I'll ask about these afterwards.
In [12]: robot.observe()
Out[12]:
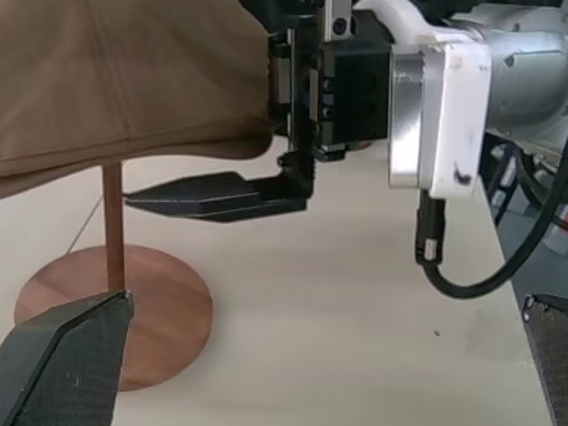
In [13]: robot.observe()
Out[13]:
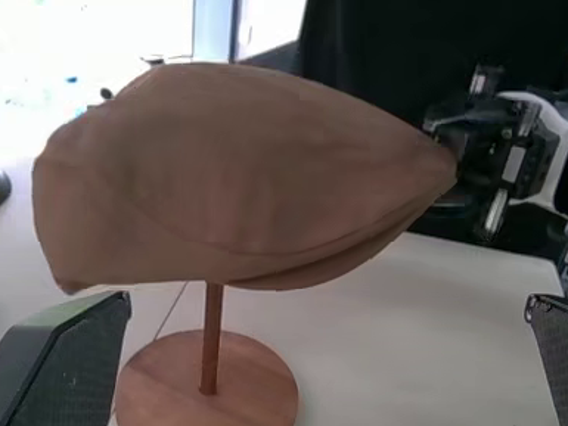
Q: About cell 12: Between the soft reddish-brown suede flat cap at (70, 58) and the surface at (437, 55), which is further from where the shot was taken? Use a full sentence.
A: Between the surface at (437, 55) and the soft reddish-brown suede flat cap at (70, 58), the more distant from the lens is the soft reddish-brown suede flat cap at (70, 58).
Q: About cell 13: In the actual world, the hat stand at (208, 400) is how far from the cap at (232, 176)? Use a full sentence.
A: The direct distance between the hat stand at (208, 400) and the cap at (232, 176) works out to 21.3 cm.
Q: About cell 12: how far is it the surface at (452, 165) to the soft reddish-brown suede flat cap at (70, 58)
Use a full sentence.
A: As the crow flies, the surface at (452, 165) to the soft reddish-brown suede flat cap at (70, 58) is 18.3 cm.
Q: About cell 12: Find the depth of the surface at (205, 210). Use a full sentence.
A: The surface at (205, 210) has a depth from the camera of 28.4 cm.
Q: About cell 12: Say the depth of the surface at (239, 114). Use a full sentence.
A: Measured from the camera, the surface at (239, 114) is 29.2 cm away.
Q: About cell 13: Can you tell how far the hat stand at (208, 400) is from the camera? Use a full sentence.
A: The distance from the camera to the hat stand at (208, 400) is 41.7 cm.
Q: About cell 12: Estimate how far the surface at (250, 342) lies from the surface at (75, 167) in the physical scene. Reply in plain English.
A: Straight-line distance, the surface at (75, 167) to the surface at (250, 342): 19.6 cm.
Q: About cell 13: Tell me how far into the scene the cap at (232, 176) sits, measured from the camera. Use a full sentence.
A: The camera depth at the cap at (232, 176) is 27.4 cm.
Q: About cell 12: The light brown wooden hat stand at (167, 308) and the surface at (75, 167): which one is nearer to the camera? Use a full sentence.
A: Of the light brown wooden hat stand at (167, 308) and the surface at (75, 167), the lower depth value goes to the surface at (75, 167).
